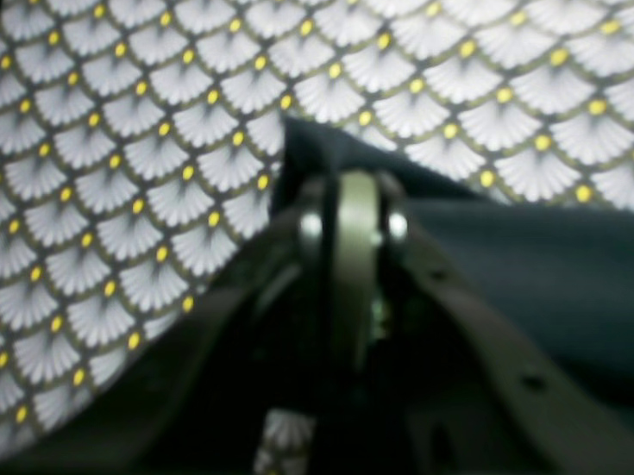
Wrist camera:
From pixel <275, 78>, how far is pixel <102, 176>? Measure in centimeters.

~9.6 centimeters.

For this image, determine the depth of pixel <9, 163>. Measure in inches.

~9.5 inches.

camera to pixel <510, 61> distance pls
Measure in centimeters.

~20.5 centimeters.

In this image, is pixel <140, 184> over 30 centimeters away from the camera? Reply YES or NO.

NO.

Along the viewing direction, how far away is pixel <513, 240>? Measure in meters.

~0.171 meters.

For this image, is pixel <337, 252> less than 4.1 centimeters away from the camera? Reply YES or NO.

NO.

